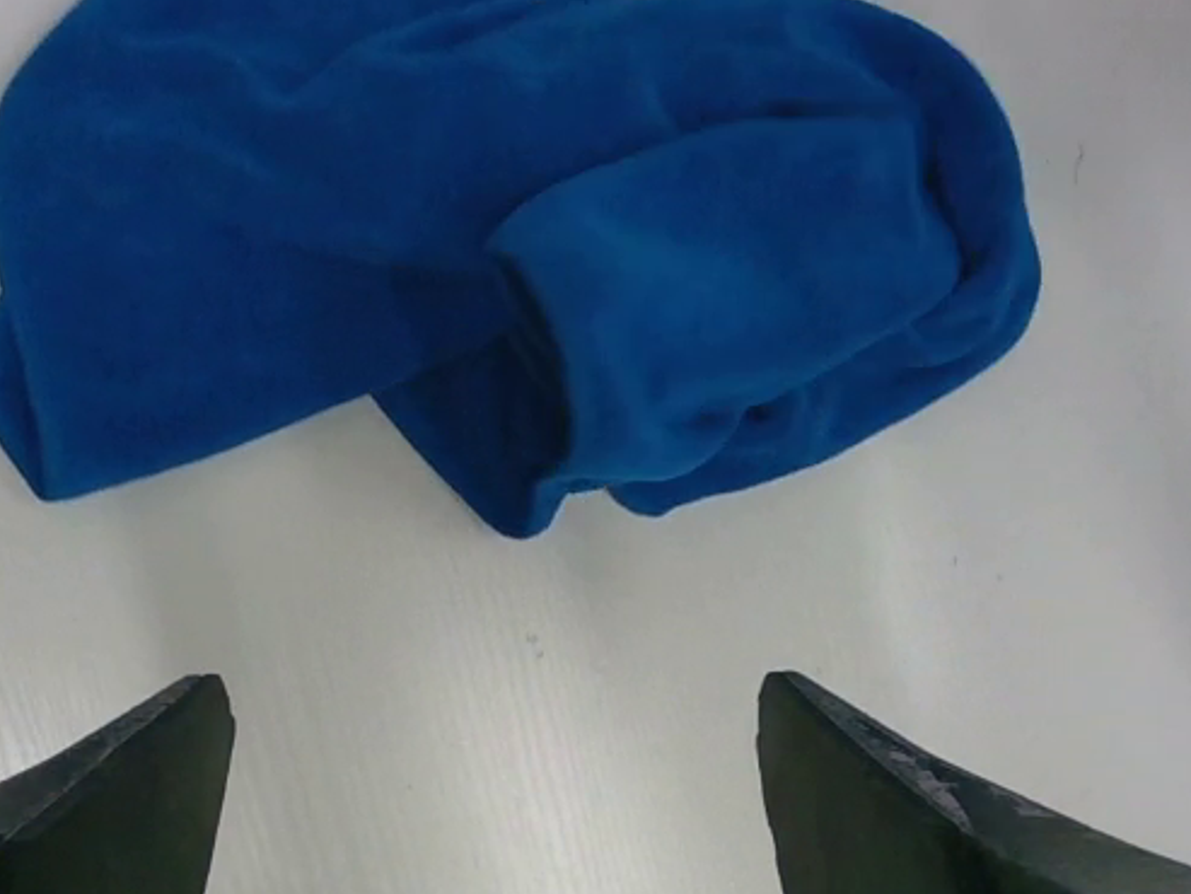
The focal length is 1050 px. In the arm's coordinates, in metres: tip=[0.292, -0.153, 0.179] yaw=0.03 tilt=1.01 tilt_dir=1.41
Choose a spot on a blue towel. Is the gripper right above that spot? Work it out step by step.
Blue towel: at (583, 216)
Spot straight below the gripper: (334, 684)
Offset right in the picture: about 0.058 m
Offset up in the picture: about 0.124 m
Picture right, in the arm's axes = (cos(yaw), sin(yaw)) = (cos(0.03), sin(0.03)) = (1.000, 0.030)
Picture up, in the arm's axes = (-sin(yaw), cos(yaw)) = (-0.030, 1.000)
Move = offset right * picture right + offset up * picture up = 0.058 * (1.000, 0.030) + 0.124 * (-0.030, 1.000) = (0.054, 0.126) m
Target = tip + move = (0.292, -0.153) + (0.054, 0.126) = (0.346, -0.027) m
Length of the move = sqrt(0.054^2 + 0.126^2) = 0.137 m
Lined up (within 0.02 m)? 0.137 >= 0.02, so no
